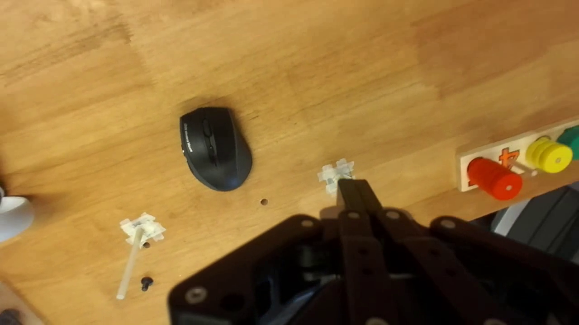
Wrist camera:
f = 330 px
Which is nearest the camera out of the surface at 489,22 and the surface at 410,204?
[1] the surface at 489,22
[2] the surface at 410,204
[1]
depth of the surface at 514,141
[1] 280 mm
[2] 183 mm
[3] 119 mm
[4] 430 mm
[4]
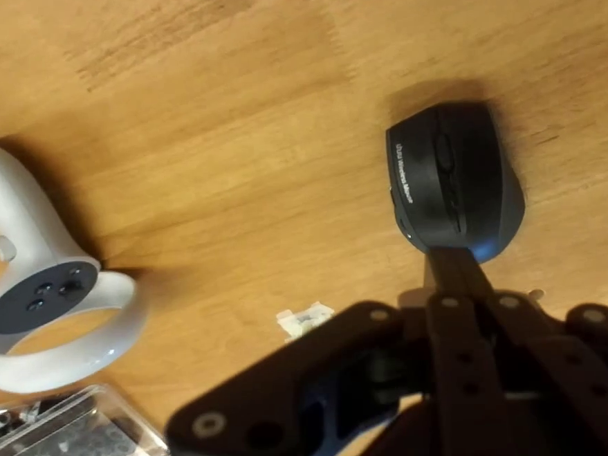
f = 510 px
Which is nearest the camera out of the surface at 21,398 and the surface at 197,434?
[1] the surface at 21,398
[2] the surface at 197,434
[2]
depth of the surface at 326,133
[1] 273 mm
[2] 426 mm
[1]
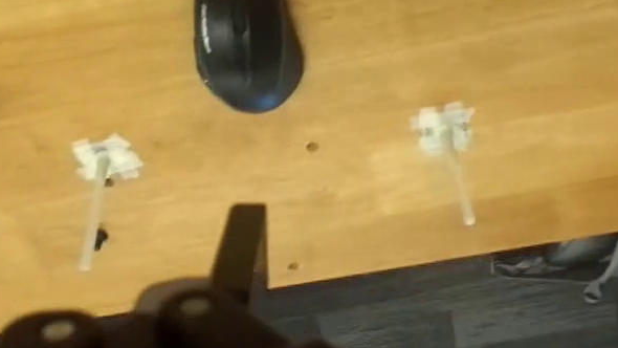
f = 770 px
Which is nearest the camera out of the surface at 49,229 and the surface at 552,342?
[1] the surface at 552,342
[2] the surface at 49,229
[2]
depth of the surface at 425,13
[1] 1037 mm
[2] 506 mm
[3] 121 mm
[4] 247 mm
[2]
